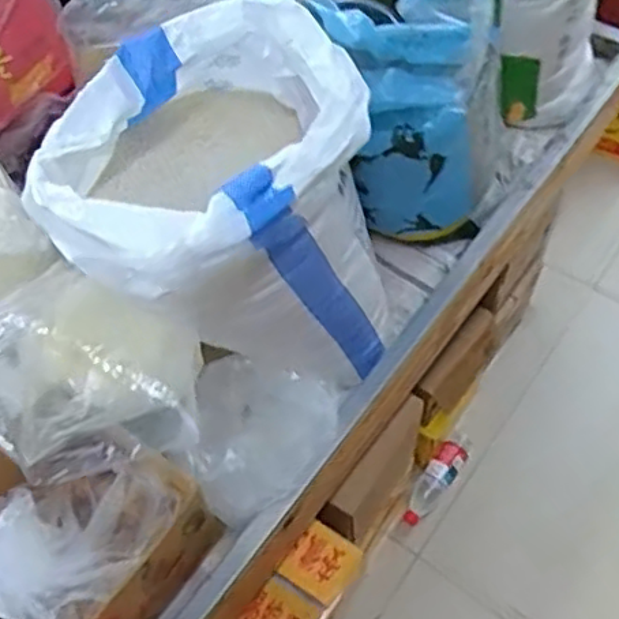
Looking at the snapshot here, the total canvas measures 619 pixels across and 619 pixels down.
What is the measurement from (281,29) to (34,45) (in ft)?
1.776

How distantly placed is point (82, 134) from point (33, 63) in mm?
519

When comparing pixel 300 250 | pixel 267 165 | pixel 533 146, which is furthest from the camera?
pixel 533 146

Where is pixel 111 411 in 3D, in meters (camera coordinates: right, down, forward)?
(-0.196, 0.100, 0.769)

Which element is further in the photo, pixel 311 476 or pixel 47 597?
pixel 311 476

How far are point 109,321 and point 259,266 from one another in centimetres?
19.5

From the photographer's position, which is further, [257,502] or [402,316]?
[402,316]

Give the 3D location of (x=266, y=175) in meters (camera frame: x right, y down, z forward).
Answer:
(-0.036, -0.113, 0.650)

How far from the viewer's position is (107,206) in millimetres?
626

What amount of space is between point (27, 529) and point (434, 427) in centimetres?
94.7

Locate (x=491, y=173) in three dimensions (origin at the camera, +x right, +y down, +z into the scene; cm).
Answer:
(26.9, -20.1, 114.8)

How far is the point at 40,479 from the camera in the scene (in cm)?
63.0

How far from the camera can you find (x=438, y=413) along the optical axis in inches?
61.08

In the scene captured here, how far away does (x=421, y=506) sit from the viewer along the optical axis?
1661mm

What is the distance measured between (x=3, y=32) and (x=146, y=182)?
1.407 ft

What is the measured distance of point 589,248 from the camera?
78.43 inches

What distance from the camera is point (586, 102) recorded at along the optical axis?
1236 mm

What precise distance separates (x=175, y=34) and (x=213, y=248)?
22.9 centimetres

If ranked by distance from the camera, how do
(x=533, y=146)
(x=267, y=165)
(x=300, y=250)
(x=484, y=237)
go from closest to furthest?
1. (x=267, y=165)
2. (x=300, y=250)
3. (x=484, y=237)
4. (x=533, y=146)

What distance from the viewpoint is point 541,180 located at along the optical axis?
1.151 metres

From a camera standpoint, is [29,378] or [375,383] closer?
[29,378]

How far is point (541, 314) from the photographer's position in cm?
187.7

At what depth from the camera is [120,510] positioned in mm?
857
